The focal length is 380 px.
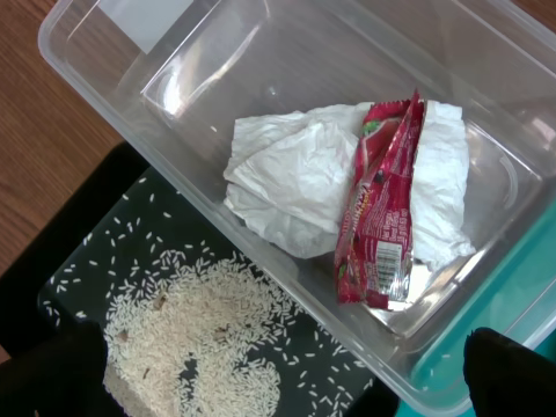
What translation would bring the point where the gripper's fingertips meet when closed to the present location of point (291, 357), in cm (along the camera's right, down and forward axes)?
(0.9, 8.0, 19.3)

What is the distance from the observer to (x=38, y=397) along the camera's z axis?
7.2 cm

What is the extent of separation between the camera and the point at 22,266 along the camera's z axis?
0.945 ft

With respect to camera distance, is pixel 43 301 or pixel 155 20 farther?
pixel 43 301

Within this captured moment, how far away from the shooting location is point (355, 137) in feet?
0.808

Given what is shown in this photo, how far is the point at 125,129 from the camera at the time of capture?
214mm

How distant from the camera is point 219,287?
0.300 metres

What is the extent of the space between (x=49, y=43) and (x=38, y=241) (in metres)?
0.143

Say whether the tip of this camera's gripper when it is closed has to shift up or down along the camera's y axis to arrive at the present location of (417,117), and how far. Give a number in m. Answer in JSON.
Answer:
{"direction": "up", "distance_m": 0.090}

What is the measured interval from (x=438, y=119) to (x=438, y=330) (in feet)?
0.499

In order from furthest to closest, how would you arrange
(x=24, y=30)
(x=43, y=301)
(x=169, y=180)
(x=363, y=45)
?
(x=24, y=30) > (x=43, y=301) > (x=363, y=45) > (x=169, y=180)

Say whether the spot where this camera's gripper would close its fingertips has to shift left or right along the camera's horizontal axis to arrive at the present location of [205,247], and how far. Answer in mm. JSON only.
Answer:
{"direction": "left", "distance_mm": 59}

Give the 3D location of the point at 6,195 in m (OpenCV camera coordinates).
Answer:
(-0.241, -0.012, 0.337)

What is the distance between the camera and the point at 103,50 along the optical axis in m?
0.264

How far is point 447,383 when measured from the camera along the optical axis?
0.269 m

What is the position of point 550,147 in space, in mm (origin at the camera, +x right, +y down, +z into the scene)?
(191, -43, 257)

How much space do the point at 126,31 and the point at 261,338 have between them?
24.7 centimetres

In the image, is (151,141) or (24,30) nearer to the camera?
(151,141)

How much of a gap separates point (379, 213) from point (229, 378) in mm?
173

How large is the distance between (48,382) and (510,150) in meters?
0.304

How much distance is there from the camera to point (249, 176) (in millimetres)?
231

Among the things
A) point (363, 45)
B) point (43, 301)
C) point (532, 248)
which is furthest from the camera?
point (43, 301)

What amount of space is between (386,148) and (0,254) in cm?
33.6

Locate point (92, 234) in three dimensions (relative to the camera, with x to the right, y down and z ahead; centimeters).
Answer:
(-15.6, 2.2, 32.0)

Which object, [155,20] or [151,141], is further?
[155,20]

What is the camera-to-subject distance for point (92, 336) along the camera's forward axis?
0.090 metres

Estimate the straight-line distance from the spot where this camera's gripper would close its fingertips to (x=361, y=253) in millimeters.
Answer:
145
